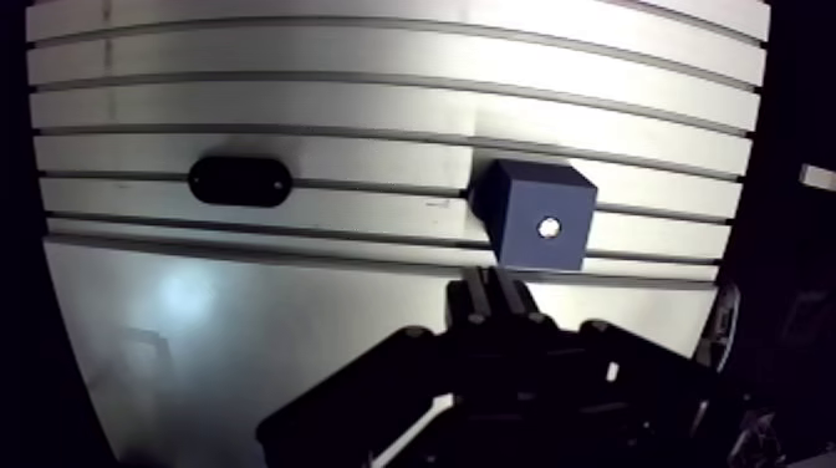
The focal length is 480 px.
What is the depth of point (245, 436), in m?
0.56
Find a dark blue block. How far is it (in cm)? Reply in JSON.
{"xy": [529, 194], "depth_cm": 36.3}
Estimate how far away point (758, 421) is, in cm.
170.8
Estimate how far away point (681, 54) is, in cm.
37.3
